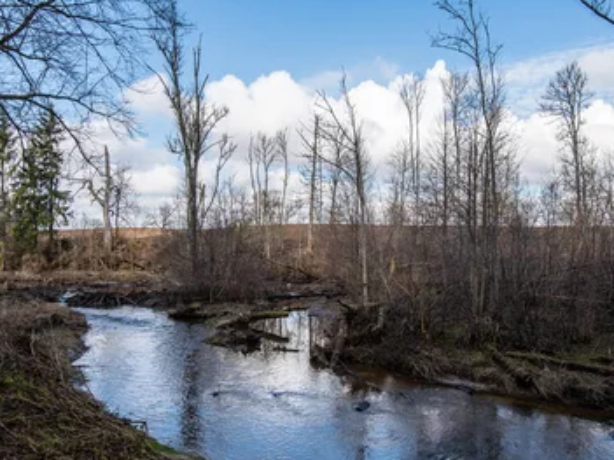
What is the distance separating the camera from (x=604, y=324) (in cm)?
1551

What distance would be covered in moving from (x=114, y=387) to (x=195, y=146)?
2358 centimetres

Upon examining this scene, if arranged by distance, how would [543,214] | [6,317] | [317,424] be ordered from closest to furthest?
1. [317,424]
2. [6,317]
3. [543,214]

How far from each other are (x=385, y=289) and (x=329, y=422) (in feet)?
26.1

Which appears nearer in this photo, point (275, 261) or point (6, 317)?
point (6, 317)

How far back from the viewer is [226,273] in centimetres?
2865

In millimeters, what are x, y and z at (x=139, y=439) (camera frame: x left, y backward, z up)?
(1767, -6294, -2226)

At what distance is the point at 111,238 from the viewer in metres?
47.7

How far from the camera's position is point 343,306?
1910 centimetres

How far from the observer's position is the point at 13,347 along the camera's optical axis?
7552 mm

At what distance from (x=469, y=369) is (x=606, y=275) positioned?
5.43m

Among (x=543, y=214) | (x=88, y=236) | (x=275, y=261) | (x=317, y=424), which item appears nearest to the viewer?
(x=317, y=424)

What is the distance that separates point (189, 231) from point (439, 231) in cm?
1370

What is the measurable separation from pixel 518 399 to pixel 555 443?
2979mm

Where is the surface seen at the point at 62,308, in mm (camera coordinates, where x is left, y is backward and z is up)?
(9455, -23332, -3068)

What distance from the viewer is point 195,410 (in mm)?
11714

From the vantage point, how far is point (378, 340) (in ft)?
57.5

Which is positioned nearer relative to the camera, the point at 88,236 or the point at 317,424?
the point at 317,424

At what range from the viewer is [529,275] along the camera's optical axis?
16.4 metres

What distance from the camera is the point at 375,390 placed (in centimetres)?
1371

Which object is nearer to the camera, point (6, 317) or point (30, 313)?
point (6, 317)

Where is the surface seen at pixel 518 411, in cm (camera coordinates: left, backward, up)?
(-445, -1196, -382)

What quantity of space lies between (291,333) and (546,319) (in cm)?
944
